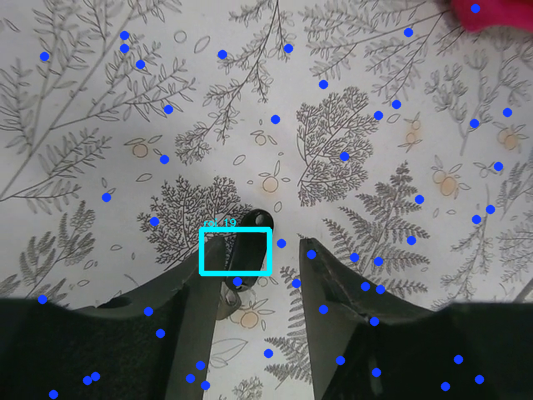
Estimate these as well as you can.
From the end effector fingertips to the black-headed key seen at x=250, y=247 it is 1.2 inches.
